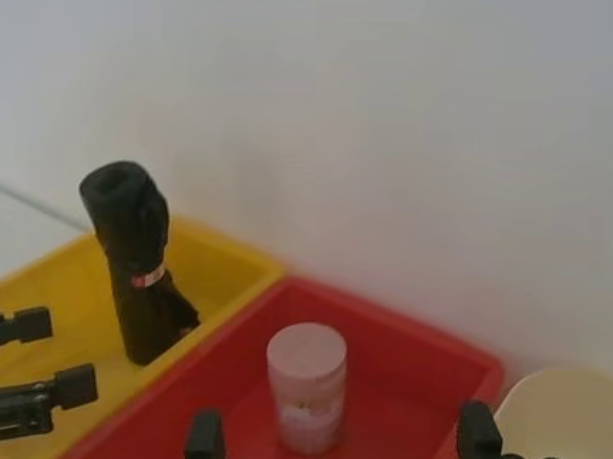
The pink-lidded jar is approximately 44 mm in width.
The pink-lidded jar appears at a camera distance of 348 mm.
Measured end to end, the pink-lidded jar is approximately 90 mm.
